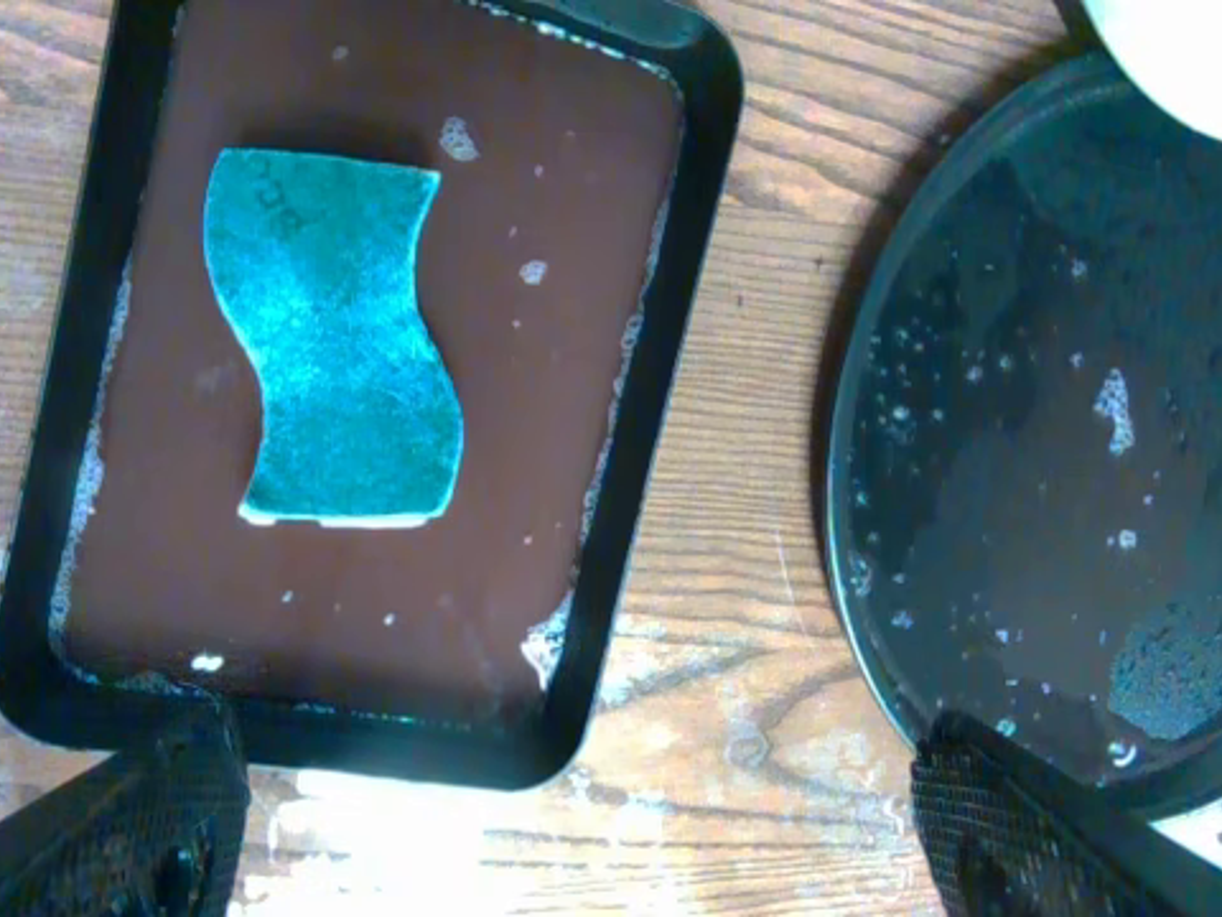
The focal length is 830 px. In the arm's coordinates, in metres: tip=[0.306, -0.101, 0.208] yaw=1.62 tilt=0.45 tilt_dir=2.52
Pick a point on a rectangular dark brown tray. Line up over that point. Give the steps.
Rectangular dark brown tray: at (80, 714)
Going straight down, the gripper lands at: (414, 500)
Error right in the picture ~ -0.108 m
Error up in the picture ~ -0.069 m
Picture right, in the arm's axes = (cos(yaw), sin(yaw)) = (cos(1.62), sin(1.62)) = (-0.049, 0.999)
Picture up, in the arm's axes = (-sin(yaw), cos(yaw)) = (-0.999, -0.049)
Move = error right * picture right + error up * picture up = -0.108 * (-0.049, 0.999) + (-0.069) * (-0.999, -0.049) = (0.074, -0.105) m
New position = tip + move = (0.306, -0.101) + (0.074, -0.105) = (0.380, -0.206) m
Distance to move = sqrt(0.074**2 + (-0.105)**2) = 0.128 m
Lined up already (within 0.02 m)? 0.128 >= 0.02, so no
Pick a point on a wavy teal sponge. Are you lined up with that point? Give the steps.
Wavy teal sponge: at (311, 217)
Going straight down, the gripper lands at: (414, 500)
Error right in the picture ~ -0.031 m
Error up in the picture ~ 0.090 m
Picture right, in the arm's axes = (cos(yaw), sin(yaw)) = (cos(1.62), sin(1.62)) = (-0.049, 0.999)
Picture up, in the arm's axes = (-sin(yaw), cos(yaw)) = (-0.999, -0.049)
Move = error right * picture right + error up * picture up = -0.031 * (-0.049, 0.999) + 0.090 * (-0.999, -0.049) = (-0.088, -0.035) m
New position = tip + move = (0.306, -0.101) + (-0.088, -0.035) = (0.218, -0.136) m
Distance to move = sqrt((-0.088)**2 + (-0.035)**2) = 0.095 m
Lined up (within 0.02 m)? 0.095 >= 0.02, so no
